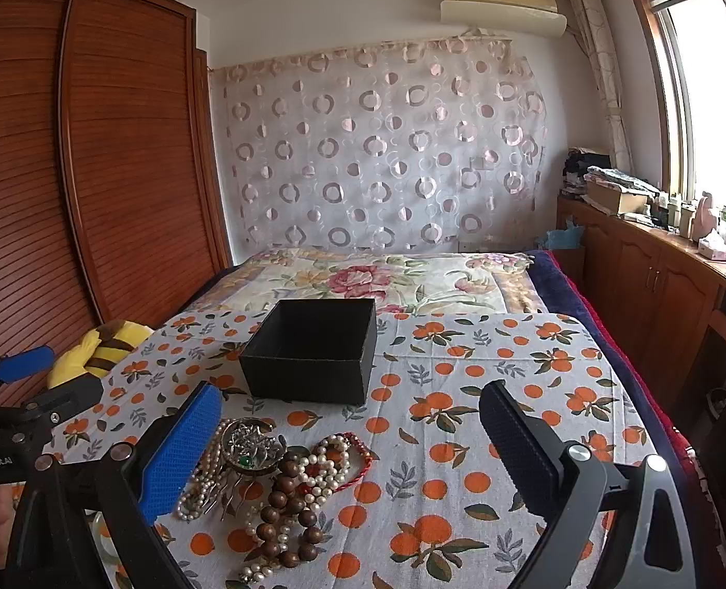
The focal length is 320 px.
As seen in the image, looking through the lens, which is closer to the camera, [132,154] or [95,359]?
[95,359]

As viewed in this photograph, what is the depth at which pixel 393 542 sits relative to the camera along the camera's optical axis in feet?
0.561

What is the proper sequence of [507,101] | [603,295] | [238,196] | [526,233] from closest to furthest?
[603,295]
[507,101]
[526,233]
[238,196]

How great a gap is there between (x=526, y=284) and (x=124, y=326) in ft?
4.353

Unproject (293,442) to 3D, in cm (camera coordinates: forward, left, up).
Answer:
(26.4, 6.2, -13.5)

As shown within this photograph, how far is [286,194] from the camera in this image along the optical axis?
2.189m

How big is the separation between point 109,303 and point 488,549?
1102 mm

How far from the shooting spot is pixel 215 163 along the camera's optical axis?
206.4cm

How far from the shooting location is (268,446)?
24.5 cm

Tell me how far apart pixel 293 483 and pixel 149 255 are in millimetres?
1100

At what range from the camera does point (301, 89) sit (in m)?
1.849

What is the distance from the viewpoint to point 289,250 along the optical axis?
61.88 inches

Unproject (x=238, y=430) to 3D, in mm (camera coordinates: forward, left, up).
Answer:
(257, 113, -125)

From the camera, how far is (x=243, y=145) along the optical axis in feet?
6.750

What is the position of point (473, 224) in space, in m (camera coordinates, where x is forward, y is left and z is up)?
(2.081, -0.769, 0.484)

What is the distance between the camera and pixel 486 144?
183.2 centimetres

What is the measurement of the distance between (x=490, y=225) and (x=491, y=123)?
2.314 feet

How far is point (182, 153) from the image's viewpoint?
3.627ft

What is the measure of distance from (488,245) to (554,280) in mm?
1026

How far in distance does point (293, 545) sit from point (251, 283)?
3.839ft

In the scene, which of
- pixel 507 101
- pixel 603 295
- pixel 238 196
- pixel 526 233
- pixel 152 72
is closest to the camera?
pixel 152 72

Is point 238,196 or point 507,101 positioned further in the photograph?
point 238,196

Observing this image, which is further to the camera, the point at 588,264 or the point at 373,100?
the point at 373,100
